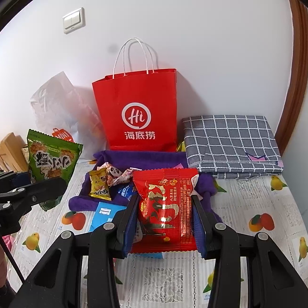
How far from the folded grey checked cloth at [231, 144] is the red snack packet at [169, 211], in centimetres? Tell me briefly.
Around 40.3 centimeters.
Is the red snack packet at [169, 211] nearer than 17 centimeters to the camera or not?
yes
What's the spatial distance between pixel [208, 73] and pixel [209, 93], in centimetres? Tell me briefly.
Straight line: 7.1 centimeters.
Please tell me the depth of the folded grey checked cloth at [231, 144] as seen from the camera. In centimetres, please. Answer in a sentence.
It's roughly 41.6 centimeters from the lens.
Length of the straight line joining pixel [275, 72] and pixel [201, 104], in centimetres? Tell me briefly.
32.5 centimeters
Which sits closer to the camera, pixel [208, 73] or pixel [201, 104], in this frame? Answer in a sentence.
Pixel [208, 73] is nearer.
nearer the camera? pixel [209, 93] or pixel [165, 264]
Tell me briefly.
Pixel [165, 264], it seems.
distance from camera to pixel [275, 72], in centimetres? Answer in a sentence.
The depth is 32.1 centimeters.
